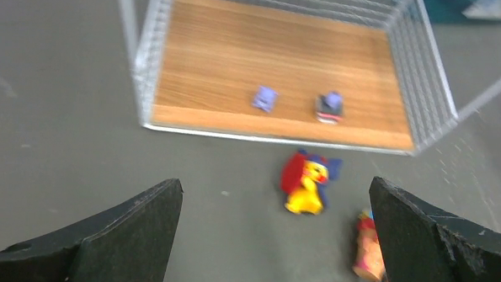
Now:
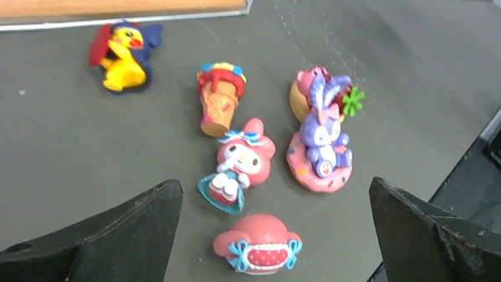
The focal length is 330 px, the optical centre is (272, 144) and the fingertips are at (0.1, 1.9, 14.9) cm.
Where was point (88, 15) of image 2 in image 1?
[286, 137]
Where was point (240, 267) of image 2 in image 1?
out of view
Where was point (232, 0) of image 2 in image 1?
[402, 141]
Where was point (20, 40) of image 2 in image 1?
[233, 147]
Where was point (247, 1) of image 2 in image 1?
[415, 144]
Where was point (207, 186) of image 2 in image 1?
out of view
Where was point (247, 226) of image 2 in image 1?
out of view
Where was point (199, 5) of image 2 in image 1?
[373, 141]
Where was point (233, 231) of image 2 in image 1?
out of view
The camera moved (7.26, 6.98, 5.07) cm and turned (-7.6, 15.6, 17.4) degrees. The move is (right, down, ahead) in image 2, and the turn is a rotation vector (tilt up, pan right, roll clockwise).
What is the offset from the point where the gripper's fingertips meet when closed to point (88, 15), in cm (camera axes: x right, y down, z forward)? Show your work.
In image 1: (286, 137)
Lens distortion: small
Corrected for the turn = (286, 137) rotated by (7.6, -15.6, -17.4) degrees = (186, 102)
Parallax in x = 186 - 88 = 98 px
Pixels from centre = 186 - 272 = -86 px
Depth = (focal length * move right - pixels from centre * move ahead) / parallax = (330 * 7.26 - (-86) * 5.07) / 98 = (2395.8 - (-436.02)) / 98 = 2831.82 / 98 = 28.9 cm
Right of the camera ~ -16.2 cm
Down from the camera ~ -11.5 cm
From the fingertips = (right, down, depth) - fingertips = (-16.2, -11.5, 28.9) - (0.1, 1.9, 14.9) = (-16.3, -13.4, 14.0) cm
Between the fingers? no
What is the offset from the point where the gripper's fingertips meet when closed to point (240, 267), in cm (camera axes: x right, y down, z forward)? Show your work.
In image 1: out of view, so can't triangulate
Depth ~ 20.1 cm
Right of the camera = (x - centre x) * depth / focal length = (240 - 272) * 20.1 / 330 = -1.9 cm
Down from the camera = (y - centre y) * depth / focal length = (267 - 144) * 20.1 / 330 = 7.5 cm
From the fingertips = (right, down, depth) - fingertips = (-1.9, 7.5, 20.1) - (0.1, 1.9, 14.9) = (-2.0, 5.6, 5.2) cm
Between the fingers? no
